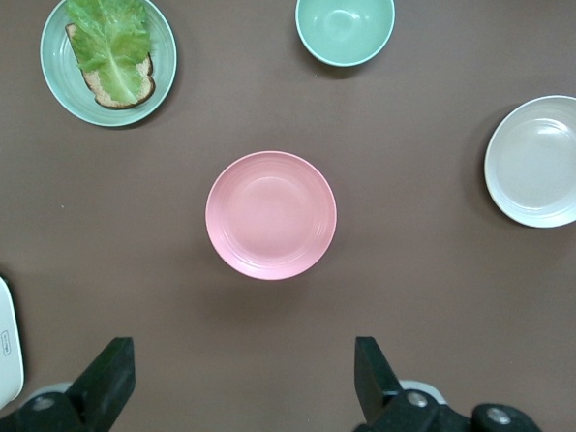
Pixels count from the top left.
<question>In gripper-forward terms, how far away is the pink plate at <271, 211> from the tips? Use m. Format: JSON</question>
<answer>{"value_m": 0.427}</answer>
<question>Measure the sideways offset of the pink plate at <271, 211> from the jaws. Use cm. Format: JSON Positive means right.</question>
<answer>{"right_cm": 1.3}</answer>
